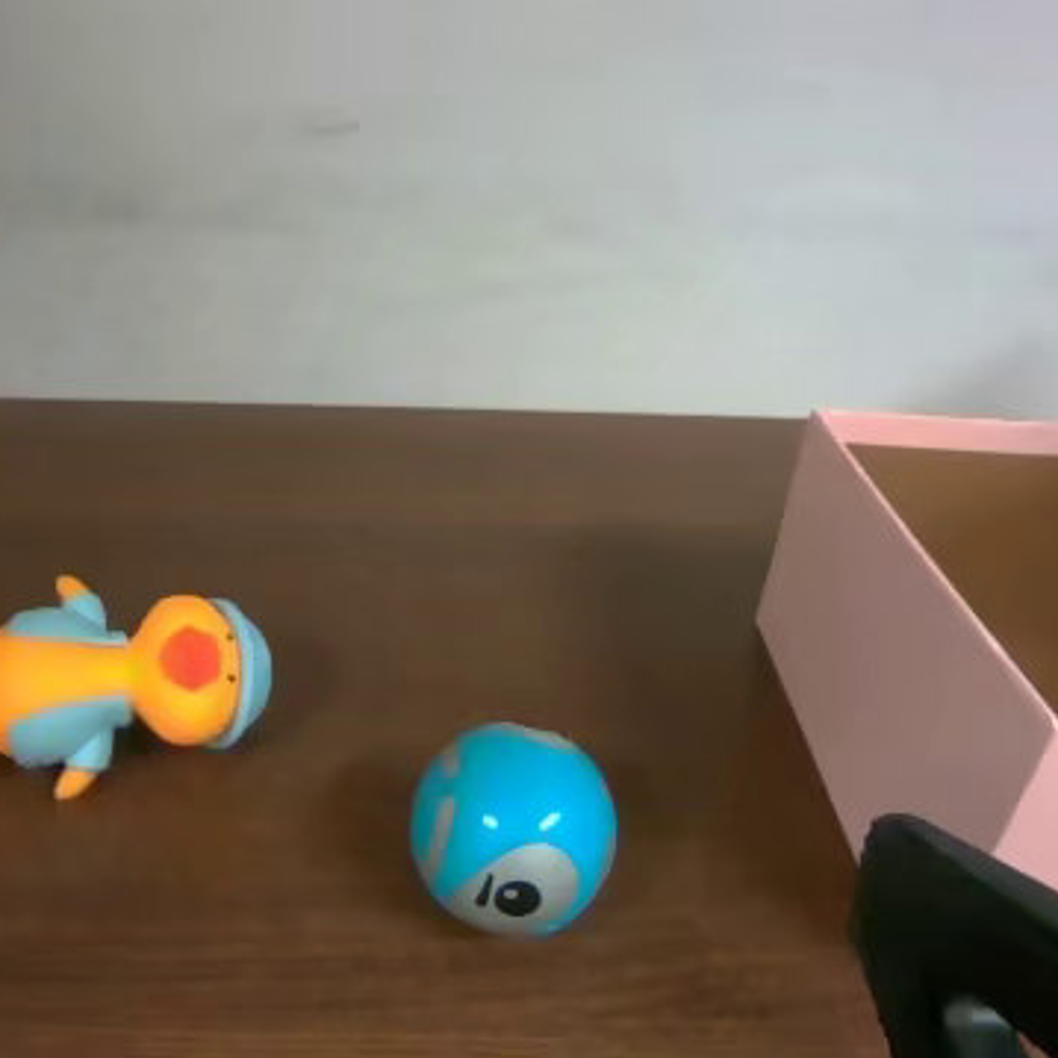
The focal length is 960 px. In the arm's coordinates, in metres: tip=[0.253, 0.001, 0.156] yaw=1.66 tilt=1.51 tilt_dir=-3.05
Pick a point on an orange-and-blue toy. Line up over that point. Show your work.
Orange-and-blue toy: at (69, 679)
Where the gripper would land: below the picture
Gap right in the picture: about -0.106 m
Gap up in the picture: about 0.179 m
Picture right, in the arm's axes = (cos(yaw), sin(yaw)) = (cos(1.66), sin(1.66)) = (-0.089, 0.996)
Picture up, in the arm's axes = (-sin(yaw), cos(yaw)) = (-0.996, -0.089)
Move = gap right * picture right + gap up * picture up = -0.106 * (-0.089, 0.996) + 0.179 * (-0.996, -0.089) = (-0.169, -0.122) m
New position = tip + move = (0.253, 0.001) + (-0.169, -0.122) = (0.084, -0.121) m
Length of the move = sqrt((-0.169)^2 + (-0.122)^2) = 0.208 m
Lined up before the move (within 0.02 m)? 0.208 >= 0.02, so no
